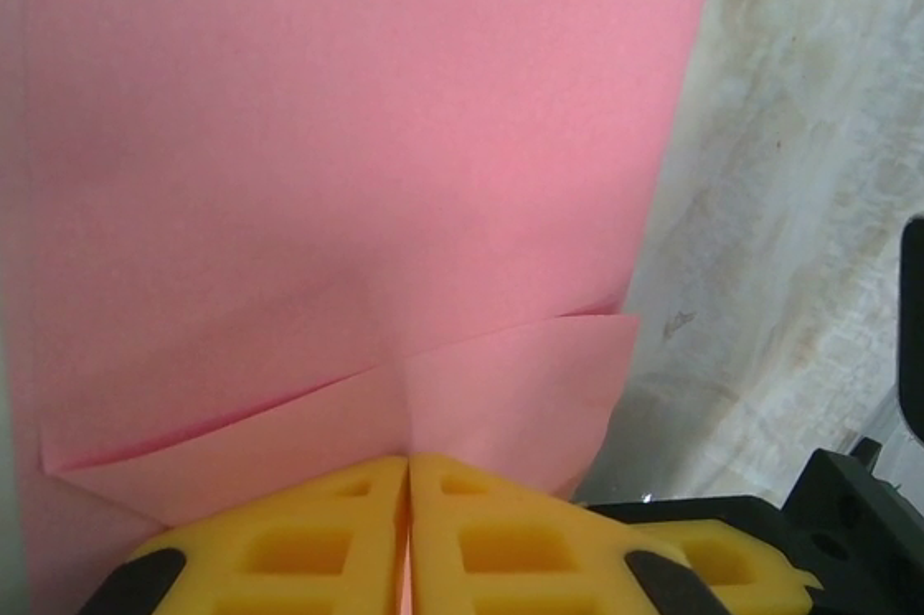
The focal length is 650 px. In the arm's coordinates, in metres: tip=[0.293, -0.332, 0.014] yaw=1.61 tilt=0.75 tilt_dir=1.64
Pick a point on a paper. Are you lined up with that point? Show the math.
Paper: pixel (330, 104)
Where the gripper would land if lowered vertically: (404, 483)
Gap right in the picture ≈ -0.010 m
Gap up in the picture ≈ 0.056 m
Picture right, in the arm's axes = (cos(yaw), sin(yaw)) = (cos(1.61), sin(1.61)) = (-0.039, 0.999)
Picture up, in the arm's axes = (-sin(yaw), cos(yaw)) = (-0.999, -0.039)
Move = gap right × picture right + gap up × picture up = -0.010 × (-0.039, 0.999) + 0.056 × (-0.999, -0.039) = (-0.056, -0.012) m
Target = tip + move = (0.293, -0.332) + (-0.056, -0.012) = (0.237, -0.344) m
Distance to move = √((-0.056)² + (-0.012)²) = 0.057 m
Lined up (within 0.02 m)? 0.057 ≥ 0.02, so no
